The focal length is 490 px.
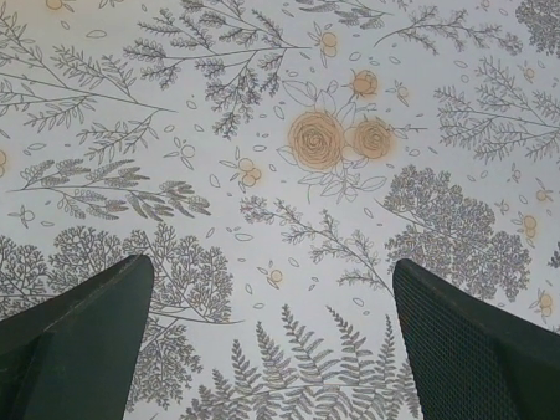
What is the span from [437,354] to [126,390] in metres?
0.08

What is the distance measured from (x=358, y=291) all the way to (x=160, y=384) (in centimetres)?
13.5

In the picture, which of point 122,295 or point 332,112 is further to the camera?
point 332,112

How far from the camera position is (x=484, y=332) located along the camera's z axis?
0.09 meters

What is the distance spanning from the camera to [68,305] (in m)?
0.10

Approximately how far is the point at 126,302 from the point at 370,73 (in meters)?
0.27

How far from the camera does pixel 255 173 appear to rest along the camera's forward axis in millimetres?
308

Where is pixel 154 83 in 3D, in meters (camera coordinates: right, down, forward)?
(-0.076, -0.077, 0.295)

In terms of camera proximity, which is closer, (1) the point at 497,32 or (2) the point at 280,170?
(2) the point at 280,170

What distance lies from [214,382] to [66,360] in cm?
21.0

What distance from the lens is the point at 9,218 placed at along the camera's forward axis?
0.26 meters

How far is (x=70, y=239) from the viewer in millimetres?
272

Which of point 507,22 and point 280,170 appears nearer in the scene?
point 280,170

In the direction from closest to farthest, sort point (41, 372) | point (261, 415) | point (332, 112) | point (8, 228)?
point (41, 372) < point (8, 228) < point (261, 415) < point (332, 112)

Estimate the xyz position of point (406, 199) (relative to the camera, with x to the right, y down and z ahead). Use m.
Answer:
(0.087, -0.007, 0.337)

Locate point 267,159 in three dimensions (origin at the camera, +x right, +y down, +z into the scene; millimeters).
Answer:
(-8, -32, 311)

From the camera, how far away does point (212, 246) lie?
0.969ft

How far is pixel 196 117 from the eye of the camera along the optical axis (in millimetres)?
300

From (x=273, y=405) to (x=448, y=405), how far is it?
21.4 cm

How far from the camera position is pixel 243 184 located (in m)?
0.30

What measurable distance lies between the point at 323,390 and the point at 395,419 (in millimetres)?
55

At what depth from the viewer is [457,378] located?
0.317 feet

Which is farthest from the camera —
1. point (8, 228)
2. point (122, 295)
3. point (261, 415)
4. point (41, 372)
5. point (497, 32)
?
point (497, 32)
